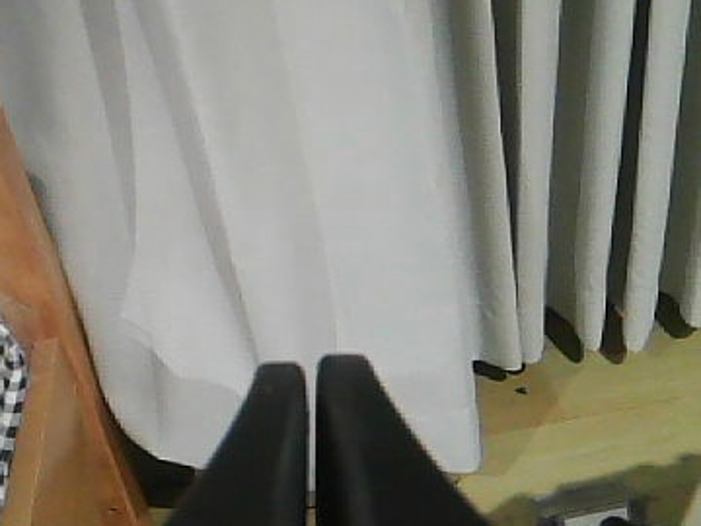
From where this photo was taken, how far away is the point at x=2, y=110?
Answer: 0.889 meters.
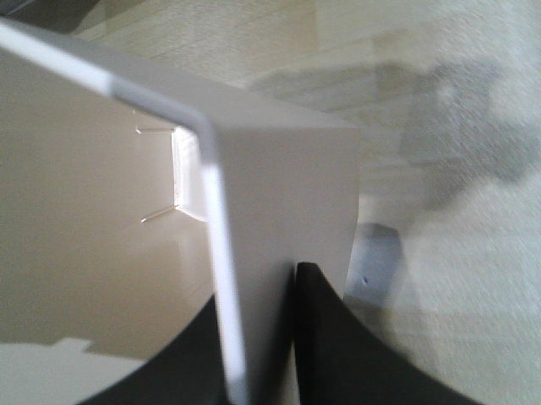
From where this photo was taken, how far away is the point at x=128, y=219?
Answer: 0.623 meters.
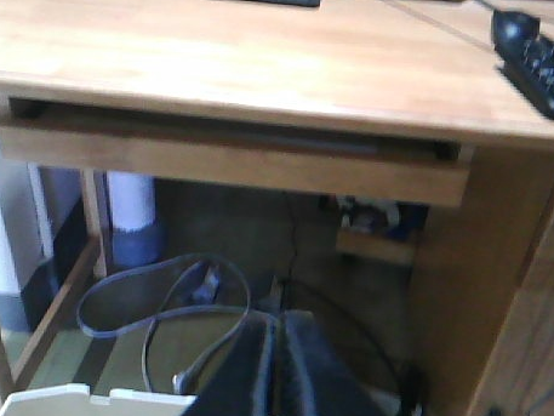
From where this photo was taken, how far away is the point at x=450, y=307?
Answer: 1.083 meters.
